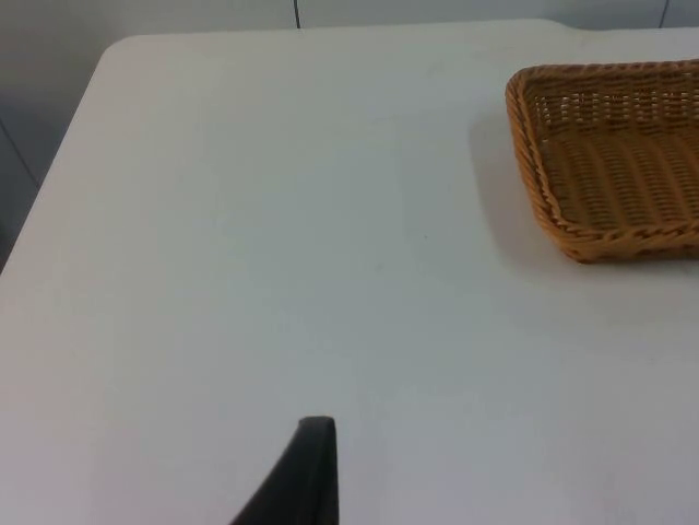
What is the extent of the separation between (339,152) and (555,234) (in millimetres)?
234

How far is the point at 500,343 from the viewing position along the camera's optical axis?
480mm

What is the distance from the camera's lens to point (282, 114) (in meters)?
0.670

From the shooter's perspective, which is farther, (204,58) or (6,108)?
(6,108)

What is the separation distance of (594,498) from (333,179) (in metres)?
0.337

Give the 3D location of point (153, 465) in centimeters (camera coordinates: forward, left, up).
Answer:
(43.0, 12.7, -12.1)

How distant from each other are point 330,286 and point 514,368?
0.152 m

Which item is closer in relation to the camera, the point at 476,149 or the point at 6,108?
the point at 476,149

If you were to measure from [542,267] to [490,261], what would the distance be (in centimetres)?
3.9

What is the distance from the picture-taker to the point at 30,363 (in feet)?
1.588

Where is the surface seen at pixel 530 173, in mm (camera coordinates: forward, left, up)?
(509, -134, 77)

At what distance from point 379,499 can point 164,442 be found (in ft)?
0.476

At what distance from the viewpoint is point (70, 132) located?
2.170 ft

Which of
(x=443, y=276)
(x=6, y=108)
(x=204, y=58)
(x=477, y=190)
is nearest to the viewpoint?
(x=443, y=276)

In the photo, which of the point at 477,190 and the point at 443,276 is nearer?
the point at 443,276

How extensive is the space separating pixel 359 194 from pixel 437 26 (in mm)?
290

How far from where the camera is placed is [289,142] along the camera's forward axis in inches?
25.16

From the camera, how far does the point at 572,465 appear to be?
419mm

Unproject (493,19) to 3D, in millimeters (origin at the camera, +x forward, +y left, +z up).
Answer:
(768, -159, 291)

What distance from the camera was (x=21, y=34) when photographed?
79.7cm

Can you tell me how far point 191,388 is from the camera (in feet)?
1.526

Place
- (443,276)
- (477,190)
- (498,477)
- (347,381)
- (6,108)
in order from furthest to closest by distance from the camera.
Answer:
(6,108)
(477,190)
(443,276)
(347,381)
(498,477)

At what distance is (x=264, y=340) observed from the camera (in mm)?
489
